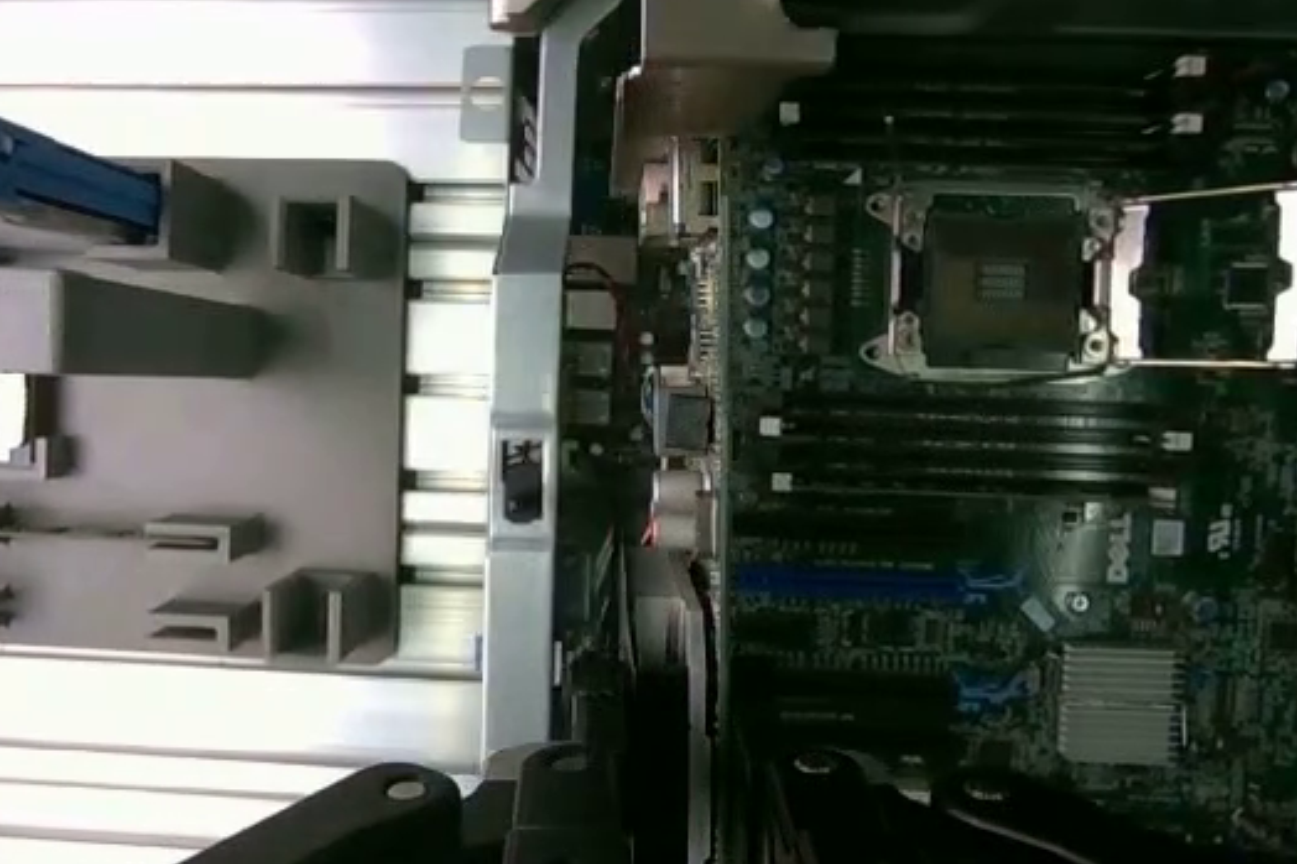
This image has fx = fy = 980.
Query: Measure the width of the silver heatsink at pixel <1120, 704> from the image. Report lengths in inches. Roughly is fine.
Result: 2 in
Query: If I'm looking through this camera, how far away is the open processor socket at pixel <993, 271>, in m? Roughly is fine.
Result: 0.37 m
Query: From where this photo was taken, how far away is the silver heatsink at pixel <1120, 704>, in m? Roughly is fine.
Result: 0.36 m
